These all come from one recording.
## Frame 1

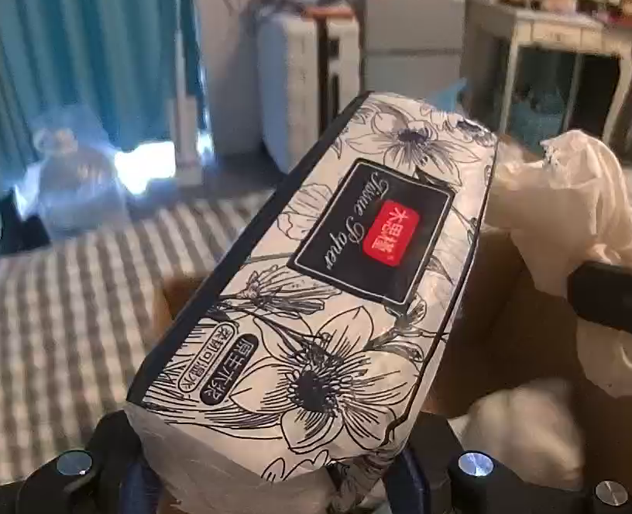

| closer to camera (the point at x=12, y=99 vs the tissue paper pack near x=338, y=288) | The tissue paper pack near x=338, y=288 |
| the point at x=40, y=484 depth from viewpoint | 0.066 m |
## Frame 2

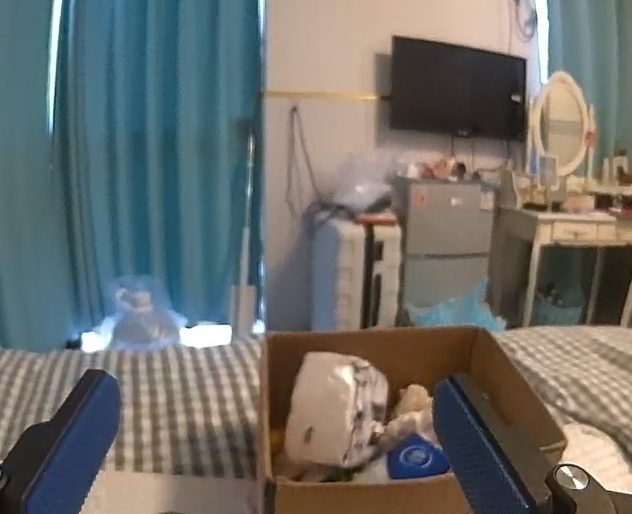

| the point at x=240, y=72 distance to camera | 1.999 m |
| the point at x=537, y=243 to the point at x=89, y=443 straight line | 2.033 m |
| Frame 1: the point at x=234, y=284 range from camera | 0.096 m |
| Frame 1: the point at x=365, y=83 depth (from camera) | 1.537 m |
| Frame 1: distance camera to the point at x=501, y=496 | 0.069 m |
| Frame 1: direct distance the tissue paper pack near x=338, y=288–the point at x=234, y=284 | 0.021 m |
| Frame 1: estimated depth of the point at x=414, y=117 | 0.129 m |
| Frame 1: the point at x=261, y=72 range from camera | 1.677 m |
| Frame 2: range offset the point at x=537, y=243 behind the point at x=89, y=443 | 1.778 m |
